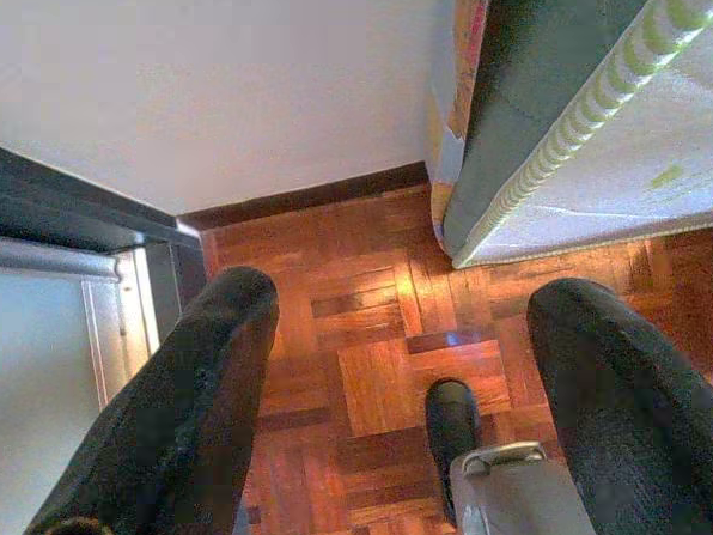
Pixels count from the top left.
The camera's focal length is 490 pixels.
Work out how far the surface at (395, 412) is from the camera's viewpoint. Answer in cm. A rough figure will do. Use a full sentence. Looking through the camera, the surface at (395, 412) is about 68 centimetres away.
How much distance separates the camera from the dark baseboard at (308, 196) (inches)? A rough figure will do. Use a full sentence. The depth of the dark baseboard at (308, 196) is 26 inches.
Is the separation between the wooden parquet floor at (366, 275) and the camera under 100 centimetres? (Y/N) Y
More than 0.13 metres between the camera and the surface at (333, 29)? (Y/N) Y
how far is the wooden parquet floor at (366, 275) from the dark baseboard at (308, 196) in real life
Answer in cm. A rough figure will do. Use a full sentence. The direct distance between the dark baseboard at (308, 196) and the wooden parquet floor at (366, 275) works out to 14 centimetres.
